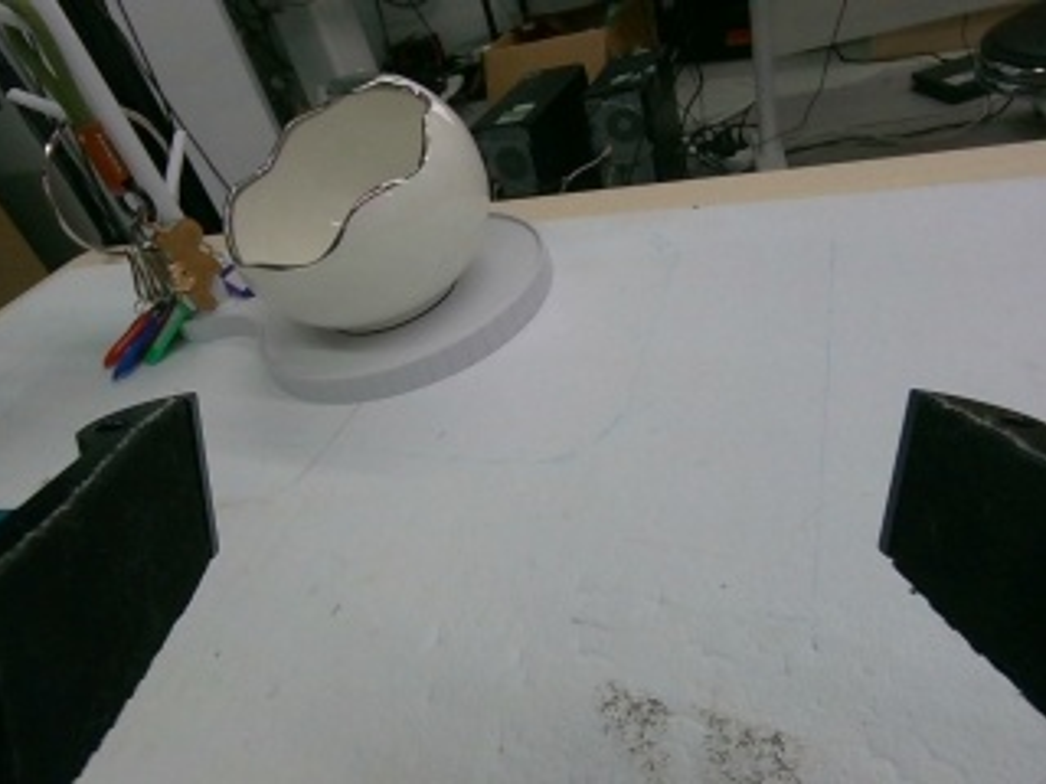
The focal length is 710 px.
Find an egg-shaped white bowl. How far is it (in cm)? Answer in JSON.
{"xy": [357, 217], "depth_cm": 29.9}
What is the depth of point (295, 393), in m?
0.363
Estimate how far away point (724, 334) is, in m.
0.299
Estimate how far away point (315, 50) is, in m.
2.795
